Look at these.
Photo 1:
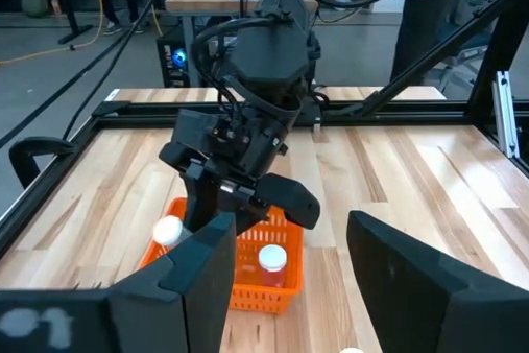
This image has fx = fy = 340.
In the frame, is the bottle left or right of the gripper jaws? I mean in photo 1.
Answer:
left
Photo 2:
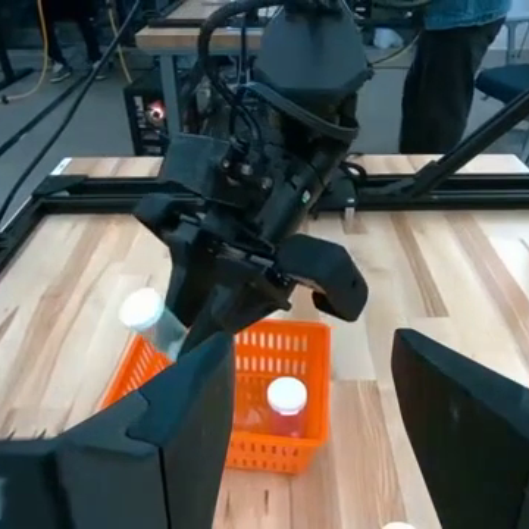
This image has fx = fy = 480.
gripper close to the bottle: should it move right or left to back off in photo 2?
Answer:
right
